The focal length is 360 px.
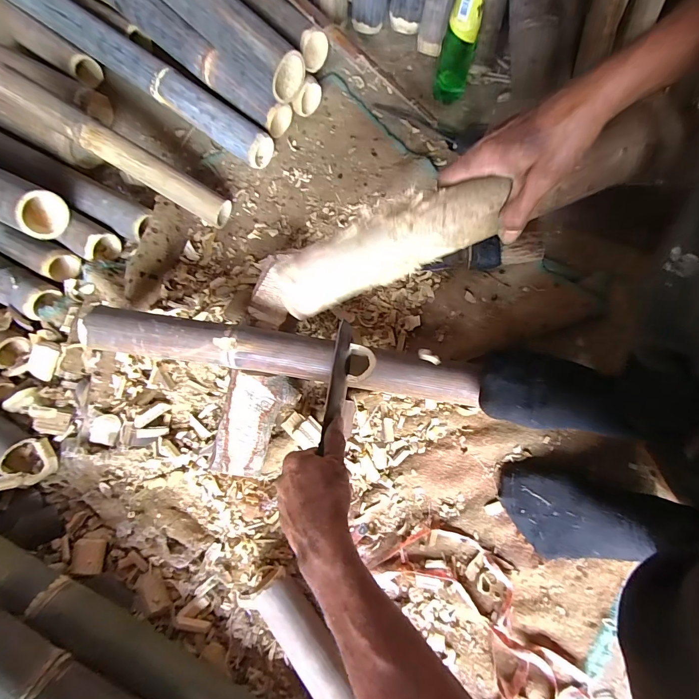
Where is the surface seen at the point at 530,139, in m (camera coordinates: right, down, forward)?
(0.154, -0.178, 0.302)

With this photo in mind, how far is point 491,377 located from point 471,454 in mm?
141

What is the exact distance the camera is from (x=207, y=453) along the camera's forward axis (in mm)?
514

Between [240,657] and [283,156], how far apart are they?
754mm

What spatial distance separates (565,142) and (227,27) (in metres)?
0.54

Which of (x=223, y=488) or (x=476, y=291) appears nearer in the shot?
(x=223, y=488)

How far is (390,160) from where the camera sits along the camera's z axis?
0.62 meters

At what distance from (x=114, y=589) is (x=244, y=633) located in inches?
7.21

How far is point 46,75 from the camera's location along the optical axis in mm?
630

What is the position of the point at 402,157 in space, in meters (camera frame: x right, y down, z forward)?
(0.094, -0.335, 0.627)

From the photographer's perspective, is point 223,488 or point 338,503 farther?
point 223,488

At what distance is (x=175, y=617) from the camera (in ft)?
1.51

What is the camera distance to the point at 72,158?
0.61 metres

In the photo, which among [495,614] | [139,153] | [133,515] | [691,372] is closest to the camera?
[691,372]

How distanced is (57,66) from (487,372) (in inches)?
35.57

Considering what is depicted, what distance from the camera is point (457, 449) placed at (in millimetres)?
504

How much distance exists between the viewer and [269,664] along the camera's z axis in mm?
447

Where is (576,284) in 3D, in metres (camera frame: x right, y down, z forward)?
(0.351, -0.100, 0.546)

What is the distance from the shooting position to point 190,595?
46.7 cm

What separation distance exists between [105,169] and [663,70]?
2.534 feet

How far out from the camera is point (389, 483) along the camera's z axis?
1.612 feet

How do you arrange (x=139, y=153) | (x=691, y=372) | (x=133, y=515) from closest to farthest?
1. (x=691, y=372)
2. (x=133, y=515)
3. (x=139, y=153)

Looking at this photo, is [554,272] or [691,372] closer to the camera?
[691,372]
